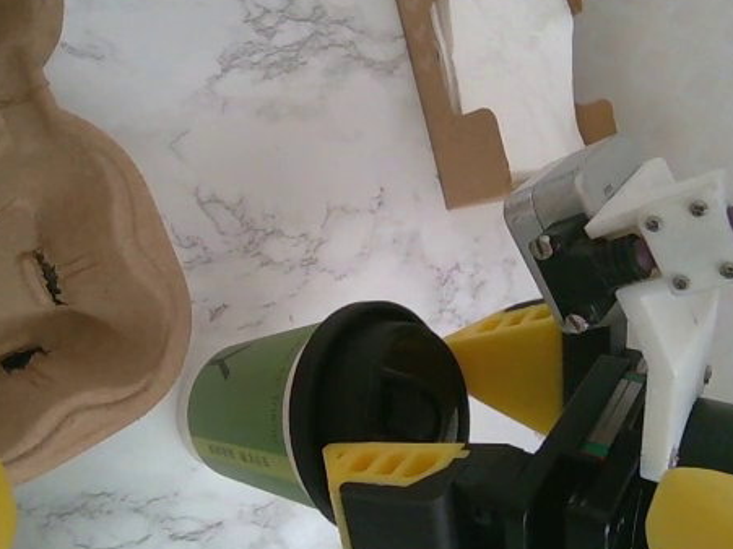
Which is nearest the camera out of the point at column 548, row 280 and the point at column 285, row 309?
point at column 548, row 280

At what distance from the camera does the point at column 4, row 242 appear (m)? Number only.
0.213

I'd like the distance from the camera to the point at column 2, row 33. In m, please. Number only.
0.194

